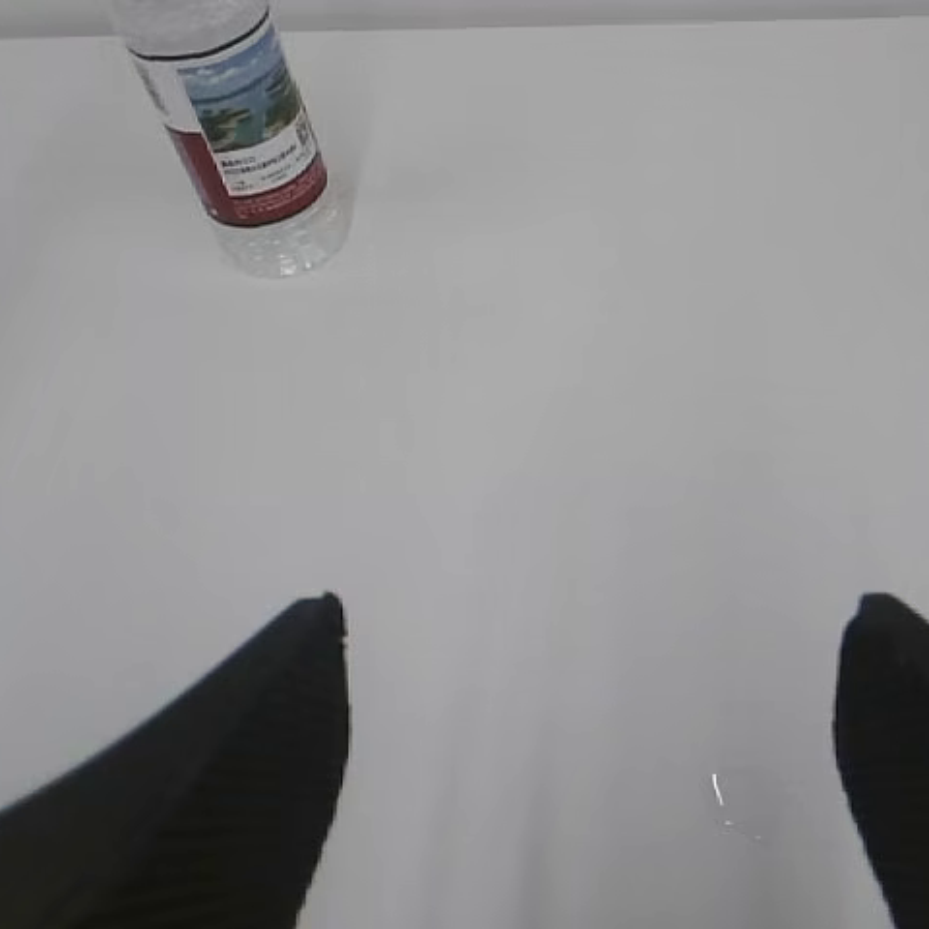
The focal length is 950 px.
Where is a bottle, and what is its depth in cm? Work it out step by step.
Pixel: (209, 59)
Edges: (179, 150), (298, 93)
Span in pixels = sqrt((298 - 179)^2 + (150 - 93)^2) = 132 px
Physical span ≈ 5.9 cm
Distance from the camera = focal length * physical span / span in pixels = 950 * 5.9 / 132 = 42.5 cm
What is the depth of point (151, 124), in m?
0.58
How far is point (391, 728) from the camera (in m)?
0.34
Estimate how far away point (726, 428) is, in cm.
41.4
